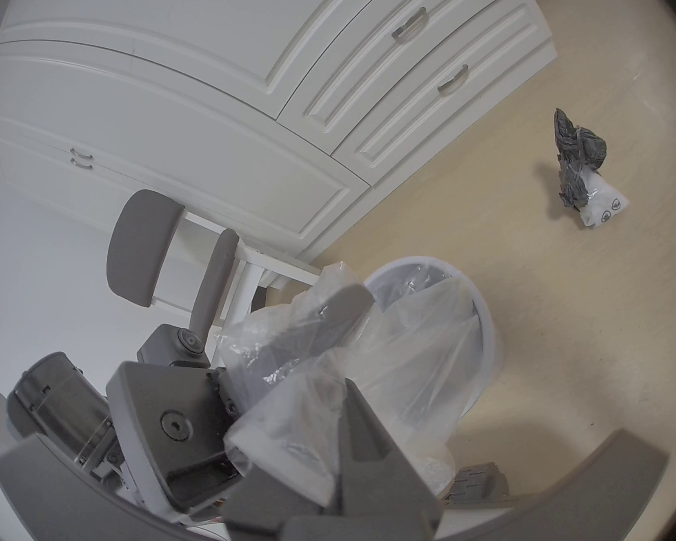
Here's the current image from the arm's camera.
Input: Where along the depth axis is the surface at x=276, y=184, counting from the camera? Tell me briefly.
Output: 63.6 cm or so.
Input: Which object has the greater depth, the surface at x=416, y=140 or the surface at x=225, y=223? Tell me briefly.
Output: The surface at x=225, y=223, I'd say.
Input: I want to know how far the surface at x=161, y=353 is from the camera. Tell me briefly.
Output: 8.1 cm.
Input: Is the surface at x=278, y=231 more remote from the camera than the surface at x=153, y=159? Reply YES or NO.
Output: YES
Input: How long would a straight line from the surface at x=225, y=223 to the surface at x=416, y=140 be? Tell me briefly.
Output: 71.9 cm or so.
Input: Find the distance between the surface at x=201, y=113 and the camera. Tell me briefly.
Output: The surface at x=201, y=113 sits about 40.9 cm away.
Input: need distance the surface at x=201, y=113 to the surface at x=278, y=231
Tell me briefly.
Output: About 49.4 cm, straight-line.
Input: In the actual world, the surface at x=161, y=353 is how far from the surface at x=276, y=184? Tell me briefly.
Output: Around 64.9 cm.
